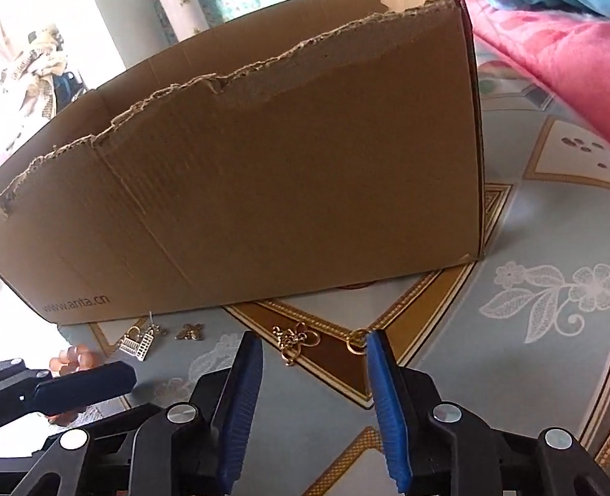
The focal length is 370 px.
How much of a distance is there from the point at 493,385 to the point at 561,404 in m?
0.029

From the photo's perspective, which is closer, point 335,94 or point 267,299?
point 335,94

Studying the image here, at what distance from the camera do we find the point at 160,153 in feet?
0.451

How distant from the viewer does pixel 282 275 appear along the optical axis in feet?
0.601

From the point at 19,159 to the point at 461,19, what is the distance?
30.9 cm

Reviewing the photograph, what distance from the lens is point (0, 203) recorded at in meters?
0.159

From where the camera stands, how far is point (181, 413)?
0.072 meters

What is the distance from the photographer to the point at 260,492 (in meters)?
0.124

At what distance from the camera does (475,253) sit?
16.4 centimetres

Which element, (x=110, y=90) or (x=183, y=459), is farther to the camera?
(x=110, y=90)

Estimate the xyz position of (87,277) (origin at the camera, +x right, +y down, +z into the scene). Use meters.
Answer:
(-0.131, 0.017, 0.199)

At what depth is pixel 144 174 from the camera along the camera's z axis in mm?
145

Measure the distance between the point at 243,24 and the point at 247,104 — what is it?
220mm

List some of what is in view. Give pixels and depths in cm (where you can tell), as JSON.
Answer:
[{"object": "torn brown cardboard box", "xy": [279, 194], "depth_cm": 14.9}, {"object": "gold ring", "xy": [358, 340]}]

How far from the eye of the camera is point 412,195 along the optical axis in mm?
145

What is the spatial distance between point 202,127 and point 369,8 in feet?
0.735

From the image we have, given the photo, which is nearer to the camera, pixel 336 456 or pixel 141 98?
pixel 336 456

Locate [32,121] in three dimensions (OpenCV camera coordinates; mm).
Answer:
(-1449, -673, 1524)
